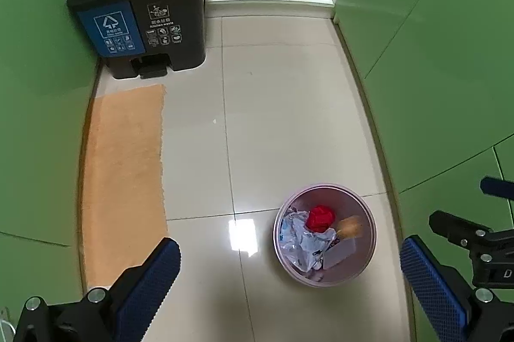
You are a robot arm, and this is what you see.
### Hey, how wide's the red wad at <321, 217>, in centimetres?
6.3

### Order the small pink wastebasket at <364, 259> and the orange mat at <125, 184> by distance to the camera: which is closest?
small pink wastebasket

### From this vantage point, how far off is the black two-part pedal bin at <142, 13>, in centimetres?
53.3

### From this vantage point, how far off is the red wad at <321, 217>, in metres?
0.606

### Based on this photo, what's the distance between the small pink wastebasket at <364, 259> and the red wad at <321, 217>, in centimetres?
14.6

